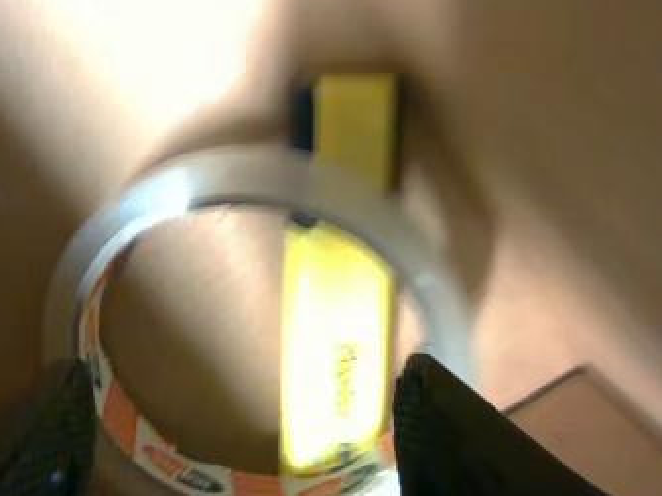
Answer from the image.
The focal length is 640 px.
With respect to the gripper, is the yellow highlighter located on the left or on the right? Right
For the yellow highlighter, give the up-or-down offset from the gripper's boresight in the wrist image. Up 25 mm
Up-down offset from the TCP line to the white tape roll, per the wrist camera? Up 16 mm
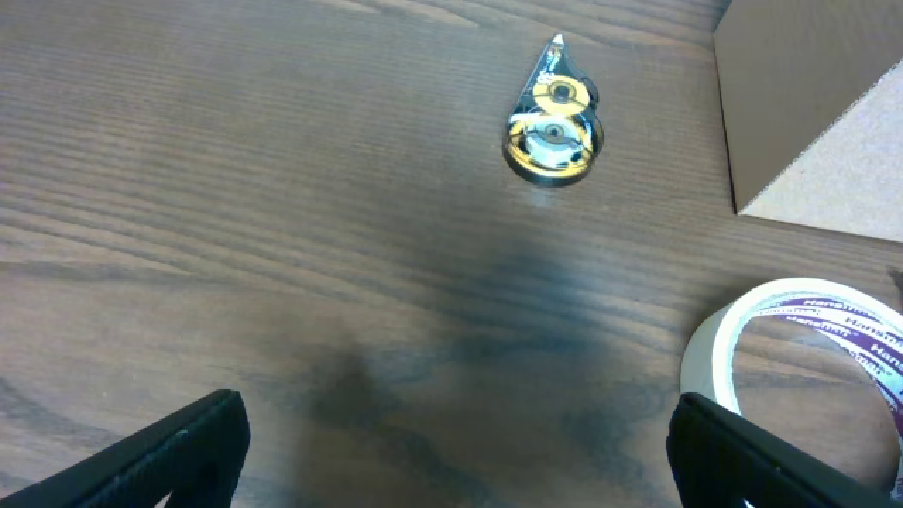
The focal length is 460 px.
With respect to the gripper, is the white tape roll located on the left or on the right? Right
